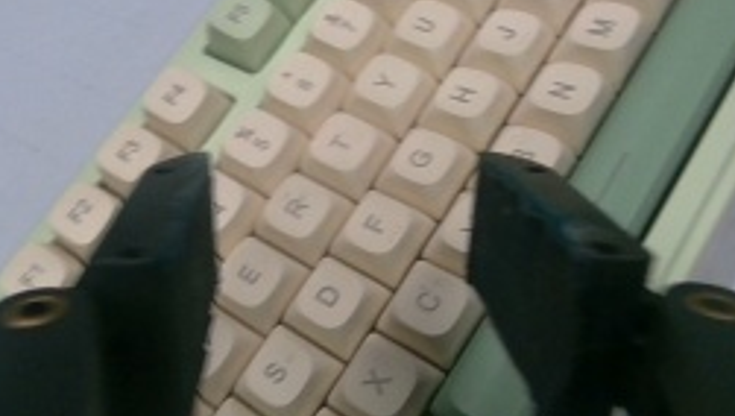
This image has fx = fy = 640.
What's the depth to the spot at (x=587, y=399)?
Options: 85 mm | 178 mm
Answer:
85 mm
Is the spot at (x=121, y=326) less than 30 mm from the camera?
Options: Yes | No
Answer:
No
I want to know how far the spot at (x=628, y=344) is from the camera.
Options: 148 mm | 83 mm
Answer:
83 mm
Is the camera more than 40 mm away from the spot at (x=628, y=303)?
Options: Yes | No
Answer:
Yes
